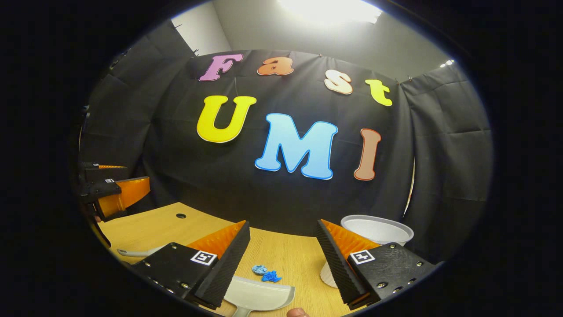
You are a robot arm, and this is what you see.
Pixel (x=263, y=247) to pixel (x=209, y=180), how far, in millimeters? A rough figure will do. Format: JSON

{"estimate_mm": 434}

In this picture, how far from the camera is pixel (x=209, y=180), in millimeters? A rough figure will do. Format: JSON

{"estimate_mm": 626}

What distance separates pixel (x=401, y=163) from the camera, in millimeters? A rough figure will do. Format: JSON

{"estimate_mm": 564}

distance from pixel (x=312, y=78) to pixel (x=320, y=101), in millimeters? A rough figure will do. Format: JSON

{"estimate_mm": 167}

